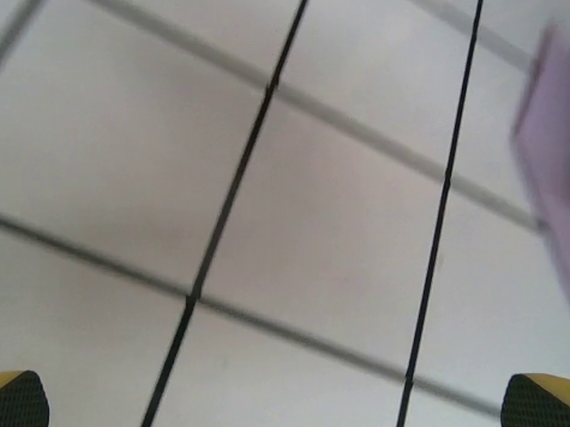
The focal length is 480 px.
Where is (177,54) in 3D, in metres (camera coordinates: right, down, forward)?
(-0.046, -0.067, 0.199)

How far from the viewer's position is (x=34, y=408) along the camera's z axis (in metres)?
0.089

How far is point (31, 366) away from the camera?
149 millimetres

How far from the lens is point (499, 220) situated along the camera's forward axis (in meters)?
0.248

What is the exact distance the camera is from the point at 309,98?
22.0 cm

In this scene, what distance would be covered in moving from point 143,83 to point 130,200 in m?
0.050

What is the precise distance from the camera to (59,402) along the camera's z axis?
0.150 metres

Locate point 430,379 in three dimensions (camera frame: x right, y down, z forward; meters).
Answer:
(0.063, 0.072, 0.207)

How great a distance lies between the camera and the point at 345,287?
7.95 inches

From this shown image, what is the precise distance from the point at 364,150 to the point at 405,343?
0.089 m

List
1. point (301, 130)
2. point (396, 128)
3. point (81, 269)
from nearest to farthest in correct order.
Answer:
point (81, 269)
point (301, 130)
point (396, 128)

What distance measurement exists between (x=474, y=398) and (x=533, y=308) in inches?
2.37

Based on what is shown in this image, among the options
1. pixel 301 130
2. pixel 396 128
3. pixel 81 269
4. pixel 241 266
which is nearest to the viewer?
pixel 81 269

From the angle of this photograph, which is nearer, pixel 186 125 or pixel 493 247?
pixel 186 125

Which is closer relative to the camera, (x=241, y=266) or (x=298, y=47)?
(x=241, y=266)

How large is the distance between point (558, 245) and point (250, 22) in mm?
199

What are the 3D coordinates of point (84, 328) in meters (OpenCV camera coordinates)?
(-0.068, 0.039, 0.158)

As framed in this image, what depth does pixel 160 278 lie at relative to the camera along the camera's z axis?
0.173m

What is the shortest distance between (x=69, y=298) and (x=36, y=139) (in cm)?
5.9

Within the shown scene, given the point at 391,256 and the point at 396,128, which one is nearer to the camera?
the point at 391,256

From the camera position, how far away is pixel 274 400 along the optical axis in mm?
177

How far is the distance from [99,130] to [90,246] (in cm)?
4.5

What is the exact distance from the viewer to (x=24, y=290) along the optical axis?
154 mm
